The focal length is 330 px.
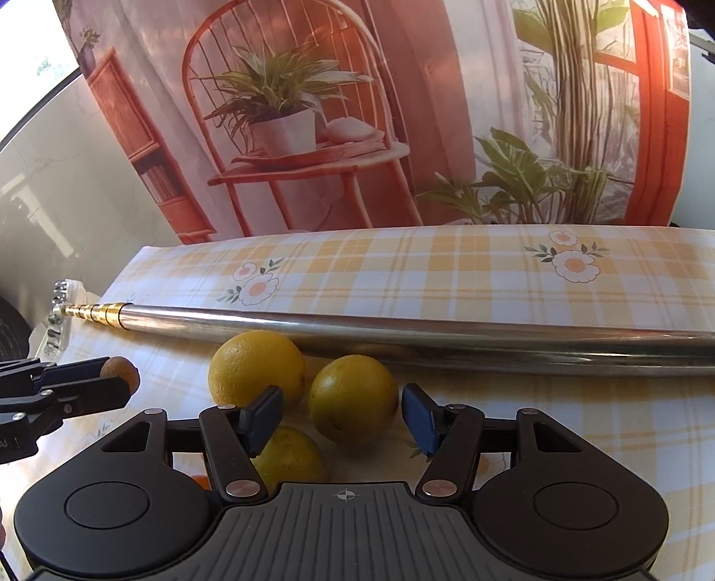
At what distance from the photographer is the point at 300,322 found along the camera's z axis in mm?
210

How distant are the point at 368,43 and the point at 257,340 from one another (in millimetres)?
464

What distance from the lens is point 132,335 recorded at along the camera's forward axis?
313mm

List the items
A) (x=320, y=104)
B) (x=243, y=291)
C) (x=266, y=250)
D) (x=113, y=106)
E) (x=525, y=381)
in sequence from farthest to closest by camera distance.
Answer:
(x=113, y=106), (x=320, y=104), (x=266, y=250), (x=243, y=291), (x=525, y=381)

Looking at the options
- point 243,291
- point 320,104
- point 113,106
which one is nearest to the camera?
point 243,291

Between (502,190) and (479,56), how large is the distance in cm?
23.3

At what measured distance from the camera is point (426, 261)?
25.6 cm

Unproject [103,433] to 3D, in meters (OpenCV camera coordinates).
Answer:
(-0.218, 0.110, 0.232)

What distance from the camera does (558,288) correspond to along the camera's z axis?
19.8cm

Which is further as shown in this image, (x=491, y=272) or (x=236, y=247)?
(x=236, y=247)

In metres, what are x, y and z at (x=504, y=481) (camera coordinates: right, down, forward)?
(0.034, 0.035, 0.057)

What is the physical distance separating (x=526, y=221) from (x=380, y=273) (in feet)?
1.33

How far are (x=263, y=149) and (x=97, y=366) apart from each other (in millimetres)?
558

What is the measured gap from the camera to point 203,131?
1.936ft

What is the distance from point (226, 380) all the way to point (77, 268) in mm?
1315

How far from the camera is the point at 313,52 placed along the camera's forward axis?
40.7 cm

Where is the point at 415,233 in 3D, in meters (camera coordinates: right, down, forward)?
(0.065, -0.070, 0.290)

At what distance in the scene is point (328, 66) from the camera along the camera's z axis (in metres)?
0.42

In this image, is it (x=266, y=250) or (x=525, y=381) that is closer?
(x=525, y=381)

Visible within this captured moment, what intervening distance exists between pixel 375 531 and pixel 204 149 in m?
0.77

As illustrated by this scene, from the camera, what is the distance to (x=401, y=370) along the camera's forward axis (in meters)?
0.20

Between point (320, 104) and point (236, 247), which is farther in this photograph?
point (320, 104)

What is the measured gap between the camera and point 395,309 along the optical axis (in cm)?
23.2
